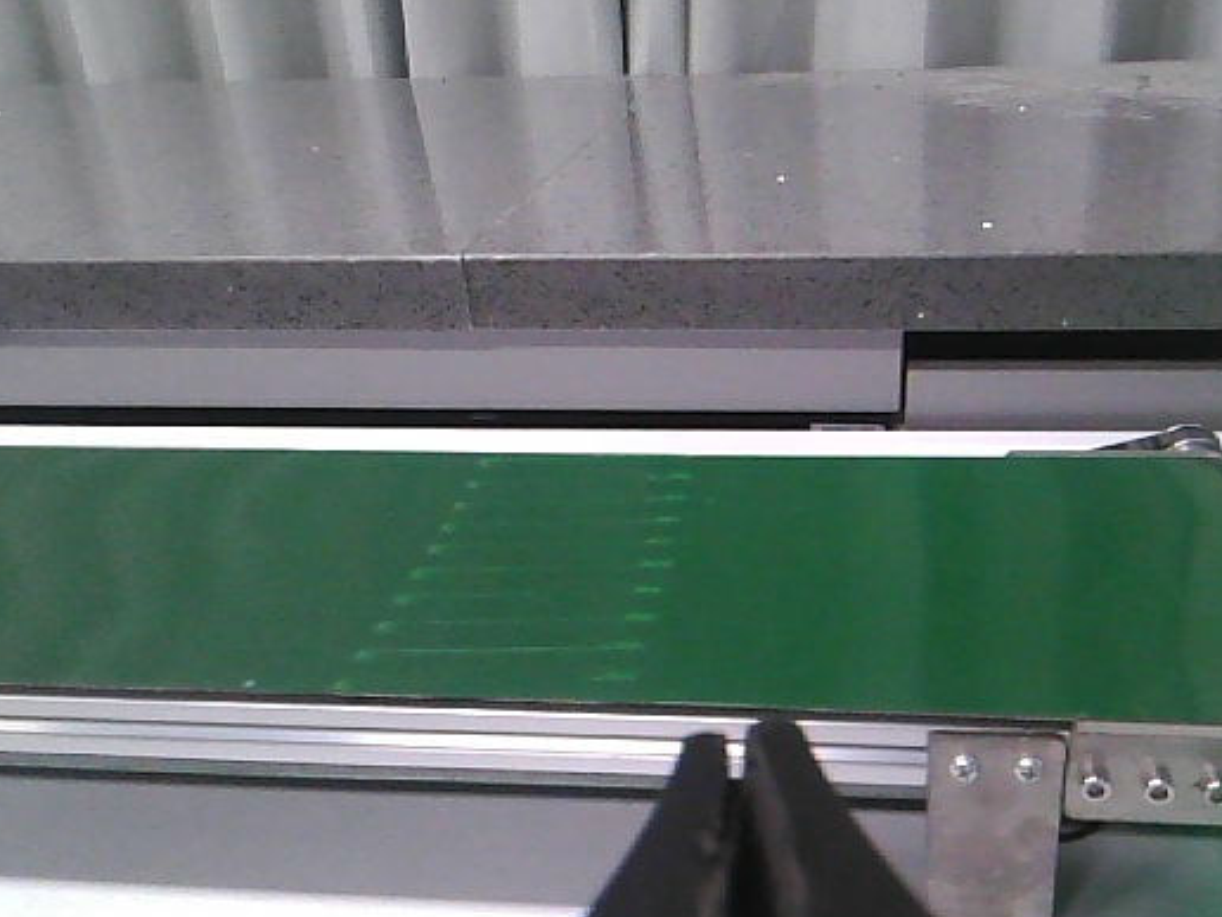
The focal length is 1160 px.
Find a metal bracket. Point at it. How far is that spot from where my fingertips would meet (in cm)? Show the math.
Where the fingertips would meet: pixel (761, 818), depth ≈ 11.7 cm
Metal bracket: pixel (1000, 776), depth ≈ 29.3 cm
Forward = object depth - fingertip depth = 29.3 - 11.7 = 17.6 cm
Right of the fingertips ≈ 6.4 cm
Down from the fingertips ≈ 3.8 cm
Total distance = sqrt(forward^2 + right^2 + down^2) = sqrt(17.6^2 + 6.4^2 + 3.8^2) = 19.1 cm
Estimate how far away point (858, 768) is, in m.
0.300
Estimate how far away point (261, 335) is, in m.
0.626
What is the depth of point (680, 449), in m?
0.601
